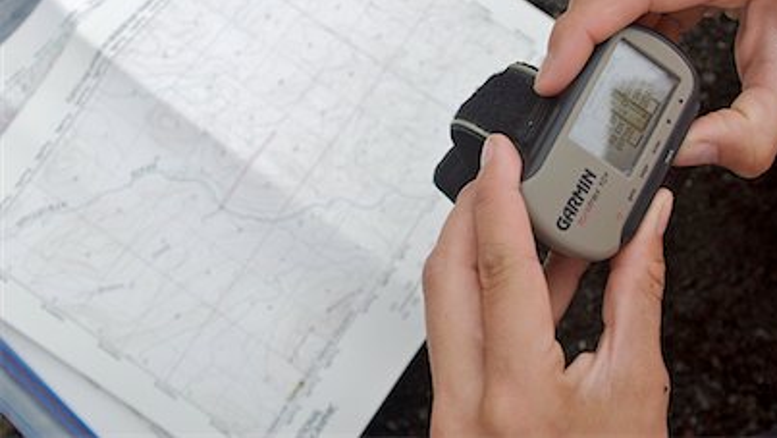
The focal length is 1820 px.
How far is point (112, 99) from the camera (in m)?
0.741
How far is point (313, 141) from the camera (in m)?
0.755
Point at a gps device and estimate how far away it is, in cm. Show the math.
Pixel: (585, 139)
Edges: (454, 199), (696, 83)
Span in the image = √((696 - 454)² + (199 - 83)²) = 268 px
Real span ≈ 9.2 cm
Distance from the camera = focal length · real span / span in the image = 1820 · 9.2 / 268 = 62.5 cm
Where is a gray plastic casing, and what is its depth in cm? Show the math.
Pixel: (594, 176)
Edges: (554, 247), (671, 43)
Span in the image = √((671 - 554)² + (247 - 43)²) = 235 px
Real span ≈ 8.0 cm
Distance from the camera = focal length · real span / span in the image = 1820 · 8.0 / 235 = 62.0 cm
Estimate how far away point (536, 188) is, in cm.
61.0
